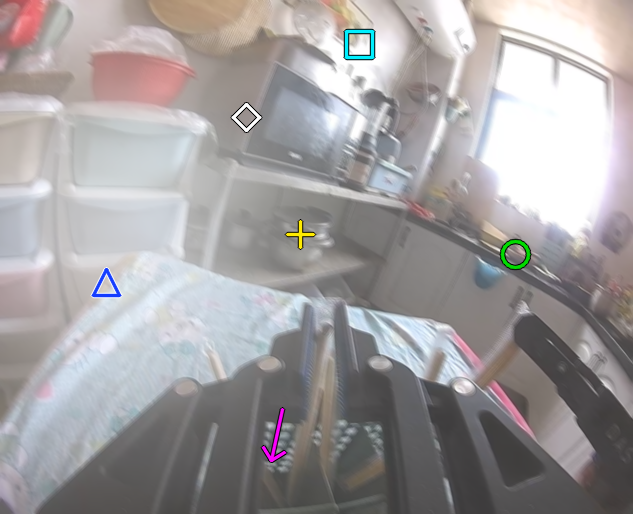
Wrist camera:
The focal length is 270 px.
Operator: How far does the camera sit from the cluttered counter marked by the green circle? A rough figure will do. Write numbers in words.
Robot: One hundred twenty-six centimetres
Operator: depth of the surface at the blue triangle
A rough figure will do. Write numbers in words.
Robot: Thirty-six centimetres
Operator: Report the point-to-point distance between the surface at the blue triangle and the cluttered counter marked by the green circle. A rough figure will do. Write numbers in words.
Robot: One hundred seventy-eight centimetres
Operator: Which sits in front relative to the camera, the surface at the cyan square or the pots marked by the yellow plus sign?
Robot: The pots marked by the yellow plus sign
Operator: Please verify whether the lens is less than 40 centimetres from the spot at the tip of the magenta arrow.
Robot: Yes
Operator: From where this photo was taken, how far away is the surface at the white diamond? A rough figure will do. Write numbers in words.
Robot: Fifty-eight centimetres
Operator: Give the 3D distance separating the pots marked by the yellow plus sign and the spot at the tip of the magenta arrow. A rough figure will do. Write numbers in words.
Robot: Seventy-nine centimetres
